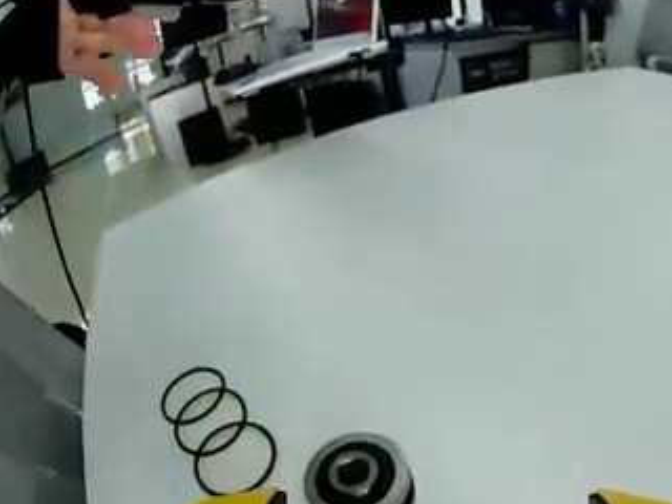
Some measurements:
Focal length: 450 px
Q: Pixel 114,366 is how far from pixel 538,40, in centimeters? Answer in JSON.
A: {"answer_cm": 237.7}
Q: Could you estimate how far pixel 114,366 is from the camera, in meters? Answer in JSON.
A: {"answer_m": 0.283}
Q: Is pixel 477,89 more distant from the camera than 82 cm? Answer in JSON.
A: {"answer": true}
